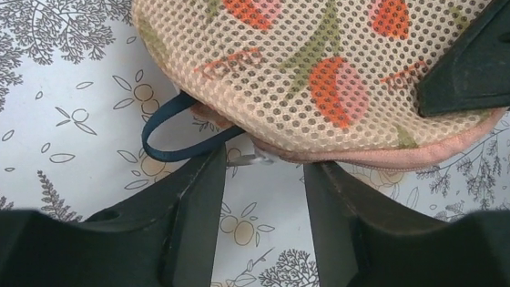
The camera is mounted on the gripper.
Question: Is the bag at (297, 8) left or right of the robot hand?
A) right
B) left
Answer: A)

